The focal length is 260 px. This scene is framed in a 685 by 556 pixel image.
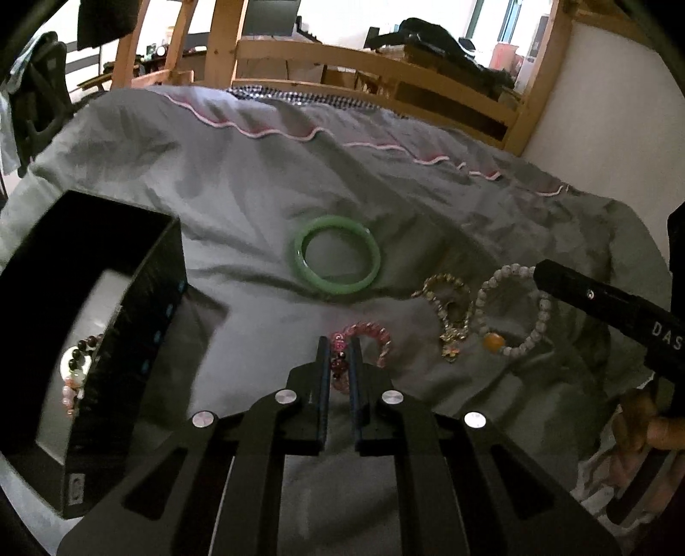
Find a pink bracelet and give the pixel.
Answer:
(368, 338)

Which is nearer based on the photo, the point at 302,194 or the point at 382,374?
the point at 382,374

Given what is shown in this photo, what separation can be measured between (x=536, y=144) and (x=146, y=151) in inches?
46.14

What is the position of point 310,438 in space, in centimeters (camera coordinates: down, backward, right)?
(4.3, -6.6, -0.8)

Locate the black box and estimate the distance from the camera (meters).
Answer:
(129,300), 0.092 meters

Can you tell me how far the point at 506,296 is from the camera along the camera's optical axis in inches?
8.70

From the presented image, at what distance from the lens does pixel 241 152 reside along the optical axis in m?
0.276

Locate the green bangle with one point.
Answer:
(338, 255)

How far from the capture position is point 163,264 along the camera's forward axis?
0.404 ft

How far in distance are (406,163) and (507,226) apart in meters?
0.167

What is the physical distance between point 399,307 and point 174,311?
0.167 m

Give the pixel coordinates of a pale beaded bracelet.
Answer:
[514, 312]

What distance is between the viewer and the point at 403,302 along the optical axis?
0.682 ft

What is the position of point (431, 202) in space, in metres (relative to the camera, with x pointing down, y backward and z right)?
(-0.095, -0.283, 0.106)

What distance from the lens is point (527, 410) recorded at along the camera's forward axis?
14.9cm

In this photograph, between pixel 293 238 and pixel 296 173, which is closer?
pixel 293 238

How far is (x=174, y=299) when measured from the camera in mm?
153

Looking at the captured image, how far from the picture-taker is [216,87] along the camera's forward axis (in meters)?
0.577

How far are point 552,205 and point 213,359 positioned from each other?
0.523 meters

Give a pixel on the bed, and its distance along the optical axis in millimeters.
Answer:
(257, 180), 252 millimeters

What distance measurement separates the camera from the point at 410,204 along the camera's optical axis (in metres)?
0.242

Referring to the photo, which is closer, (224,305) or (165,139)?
(224,305)
